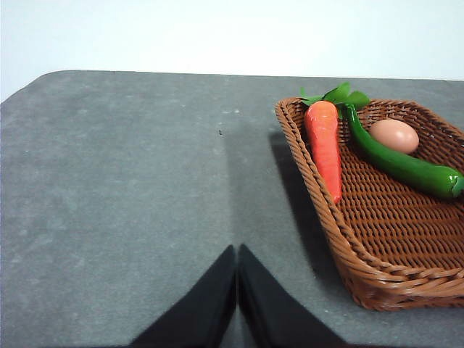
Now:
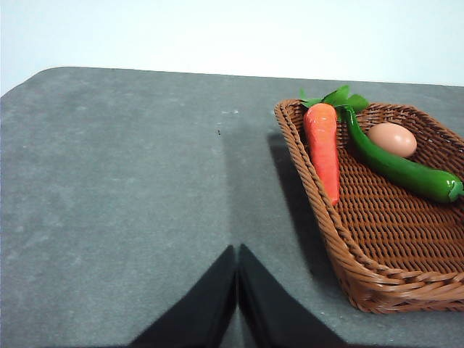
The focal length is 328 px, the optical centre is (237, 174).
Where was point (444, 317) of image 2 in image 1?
[449, 313]
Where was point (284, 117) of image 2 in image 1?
[285, 115]
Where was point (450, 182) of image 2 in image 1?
[453, 177]
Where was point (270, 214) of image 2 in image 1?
[273, 213]
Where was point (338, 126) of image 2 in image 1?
[340, 123]
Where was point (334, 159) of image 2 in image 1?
[336, 156]
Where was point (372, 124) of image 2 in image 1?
[373, 120]
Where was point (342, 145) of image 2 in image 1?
[344, 142]
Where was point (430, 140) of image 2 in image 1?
[432, 135]
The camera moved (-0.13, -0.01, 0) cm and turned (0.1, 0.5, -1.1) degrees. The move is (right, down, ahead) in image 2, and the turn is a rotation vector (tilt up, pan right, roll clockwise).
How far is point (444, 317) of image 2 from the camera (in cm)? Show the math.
Same point in image 1: (449, 313)
Lens distortion: small
With the camera's turn undone = (449, 313) rotated by (-0.1, -0.5, 1.1) degrees = (442, 317)
Shift in x = 442 - 444 = -2 px, too small to triangulate
Depth ≈ 24.5 cm
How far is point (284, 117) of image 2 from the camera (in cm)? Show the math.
Same point in image 1: (285, 115)
Lens distortion: small
With the camera's turn undone = (285, 115) rotated by (-0.1, -0.5, 1.1) degrees = (283, 117)
Shift in x = 283 - 284 = -1 px, too small to triangulate
Depth ≈ 38.2 cm
